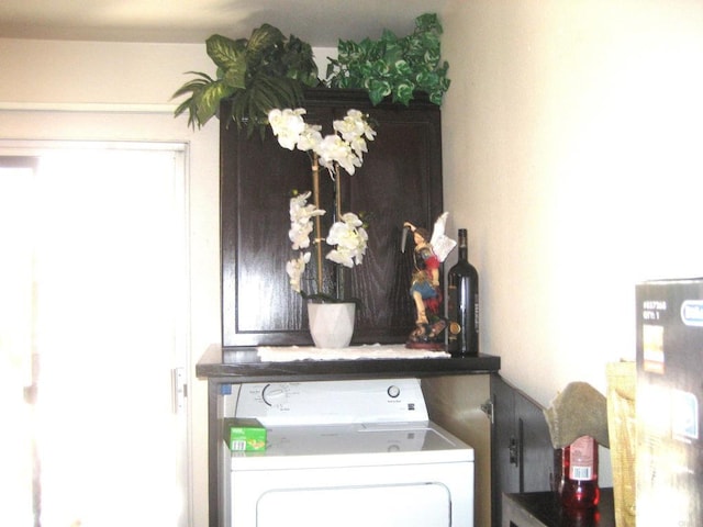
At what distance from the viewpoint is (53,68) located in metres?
2.93

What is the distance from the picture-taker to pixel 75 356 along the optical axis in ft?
10.2

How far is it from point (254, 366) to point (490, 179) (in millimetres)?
877

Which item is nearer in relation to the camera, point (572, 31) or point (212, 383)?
point (572, 31)

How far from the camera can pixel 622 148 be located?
139 centimetres

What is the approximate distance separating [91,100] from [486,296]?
5.77ft

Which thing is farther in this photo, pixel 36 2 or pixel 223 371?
pixel 36 2

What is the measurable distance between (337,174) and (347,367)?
29.4 inches

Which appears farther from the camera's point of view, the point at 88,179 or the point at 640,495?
the point at 88,179

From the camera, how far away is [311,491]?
2016 mm

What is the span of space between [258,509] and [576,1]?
1477 millimetres

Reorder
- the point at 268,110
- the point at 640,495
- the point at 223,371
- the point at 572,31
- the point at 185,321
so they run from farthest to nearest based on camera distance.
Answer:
the point at 185,321
the point at 268,110
the point at 223,371
the point at 572,31
the point at 640,495

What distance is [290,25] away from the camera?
279cm

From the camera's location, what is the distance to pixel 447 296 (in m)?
2.36

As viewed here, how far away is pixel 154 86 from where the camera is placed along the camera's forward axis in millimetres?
2975

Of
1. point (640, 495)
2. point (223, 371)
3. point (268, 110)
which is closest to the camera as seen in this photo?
point (640, 495)

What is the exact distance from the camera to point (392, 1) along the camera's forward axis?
257 cm

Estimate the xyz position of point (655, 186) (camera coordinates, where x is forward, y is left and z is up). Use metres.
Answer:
(1.27, -0.52, 0.13)

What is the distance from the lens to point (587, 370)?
1.53 metres

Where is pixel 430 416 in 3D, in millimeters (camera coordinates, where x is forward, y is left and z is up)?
(2619, -277, -541)

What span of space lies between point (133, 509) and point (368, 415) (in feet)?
4.30

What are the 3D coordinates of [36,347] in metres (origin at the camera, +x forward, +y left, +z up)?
(2.97, 1.26, -0.34)

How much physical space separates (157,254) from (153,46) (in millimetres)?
842
